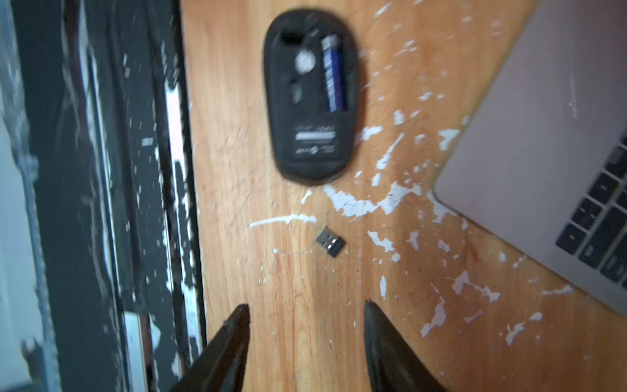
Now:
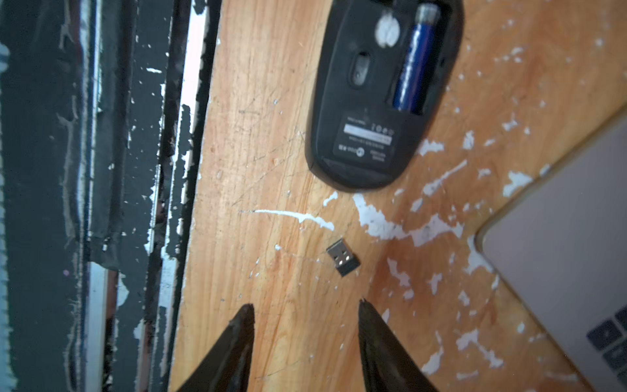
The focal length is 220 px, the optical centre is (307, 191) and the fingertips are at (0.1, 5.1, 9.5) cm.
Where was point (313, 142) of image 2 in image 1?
[277, 154]
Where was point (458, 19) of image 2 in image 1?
[351, 39]
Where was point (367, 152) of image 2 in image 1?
[319, 148]
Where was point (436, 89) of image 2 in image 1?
[353, 89]
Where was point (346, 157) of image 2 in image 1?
[305, 157]
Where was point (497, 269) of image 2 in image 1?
[461, 213]
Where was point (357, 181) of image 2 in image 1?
[320, 173]
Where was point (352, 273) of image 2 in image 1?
[342, 253]
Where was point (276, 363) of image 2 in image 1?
[302, 358]
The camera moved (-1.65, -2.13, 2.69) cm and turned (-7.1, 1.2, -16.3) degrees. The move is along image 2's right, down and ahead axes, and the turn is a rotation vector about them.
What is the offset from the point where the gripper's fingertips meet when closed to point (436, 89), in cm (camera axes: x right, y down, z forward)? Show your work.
Match in image 1: (353, 89)
Lens distortion: small
Corrected for the turn = (353, 89) rotated by (7.1, -1.2, 16.3) degrees = (383, 73)
Shift in x = 383 - 436 = -53 px
Pixels from centre = 383 - 307 = 76 px
Depth = (focal length * move right - pixels from centre * move ahead) / shift = (220 * (-1.65) - 76 * 2.69) / (-53) = (-363 - 204.44) / (-53) = -567.44 / (-53) = 10.7 cm
Right of the camera ~ 6.3 cm
Down from the camera ~ -4.6 cm
From the fingertips = (right, down, depth) - fingertips = (6.3, -4.6, 10.7) - (0.1, 5.1, 9.5) = (6.2, -9.7, 1.2) cm
Between the fingers? no
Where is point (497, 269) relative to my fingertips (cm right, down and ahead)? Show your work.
Match in image 1: (461, 213)
Lens distortion: small
Corrected for the turn = (461, 213) rotated by (7.1, -1.2, 16.3) degrees = (444, 226)
Shift in x = 444 - 497 = -53 px
Pixels from centre = 444 - 307 = 137 px
Depth = (focal length * move right - pixels from centre * move ahead) / shift = (220 * (-1.65) - 137 * 2.69) / (-53) = (-363 - 368.53) / (-53) = -731.53 / (-53) = 13.8 cm
Right of the camera ~ 12.0 cm
Down from the camera ~ 4.6 cm
From the fingertips = (right, down, depth) - fingertips = (12.0, 4.6, 13.8) - (0.1, 5.1, 9.5) = (11.9, -0.5, 4.3) cm
Between the fingers? no
